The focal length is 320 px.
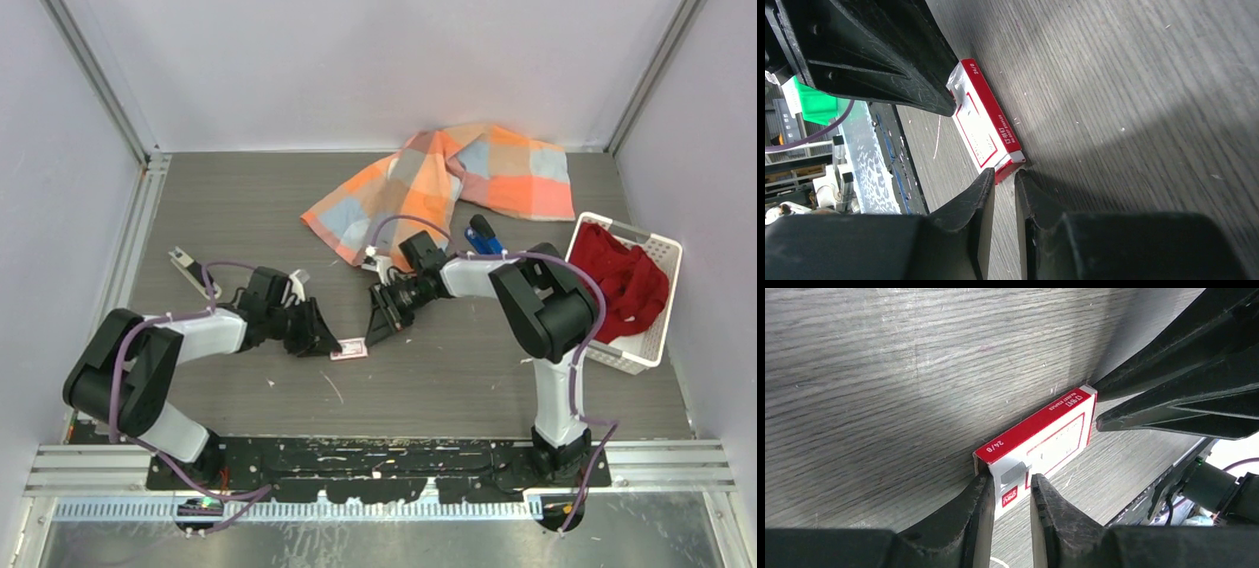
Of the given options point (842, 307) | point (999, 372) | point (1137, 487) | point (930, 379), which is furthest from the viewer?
point (1137, 487)

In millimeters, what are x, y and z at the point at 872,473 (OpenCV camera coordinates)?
(-46, 15, 106)

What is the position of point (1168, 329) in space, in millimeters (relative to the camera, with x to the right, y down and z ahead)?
(72, -45, 148)

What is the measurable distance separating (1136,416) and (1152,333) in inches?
2.99

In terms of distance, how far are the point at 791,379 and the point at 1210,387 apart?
0.483 ft

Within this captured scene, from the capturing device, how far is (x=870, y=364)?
90 millimetres

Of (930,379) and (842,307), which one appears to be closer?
(842,307)

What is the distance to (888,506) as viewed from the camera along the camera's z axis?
11.8 cm

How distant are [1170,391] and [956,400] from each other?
0.096 meters

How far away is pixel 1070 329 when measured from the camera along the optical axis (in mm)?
145

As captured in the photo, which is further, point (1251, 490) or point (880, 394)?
point (1251, 490)

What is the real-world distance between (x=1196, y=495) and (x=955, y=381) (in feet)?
1.530

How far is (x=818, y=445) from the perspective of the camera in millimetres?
90

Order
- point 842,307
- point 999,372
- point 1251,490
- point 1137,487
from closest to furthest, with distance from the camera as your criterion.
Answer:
1. point 842,307
2. point 999,372
3. point 1137,487
4. point 1251,490

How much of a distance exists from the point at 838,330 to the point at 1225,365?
13.9cm

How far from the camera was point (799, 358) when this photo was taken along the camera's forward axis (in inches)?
3.05

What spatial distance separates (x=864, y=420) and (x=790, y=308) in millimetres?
35

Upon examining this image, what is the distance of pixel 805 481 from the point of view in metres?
0.092

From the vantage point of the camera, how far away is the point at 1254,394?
151mm

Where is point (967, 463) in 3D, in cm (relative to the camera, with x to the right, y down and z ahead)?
(-1.9, 1.5, 13.7)

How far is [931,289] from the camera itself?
9.2 cm

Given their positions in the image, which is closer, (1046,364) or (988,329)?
(988,329)

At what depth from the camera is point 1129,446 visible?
271mm
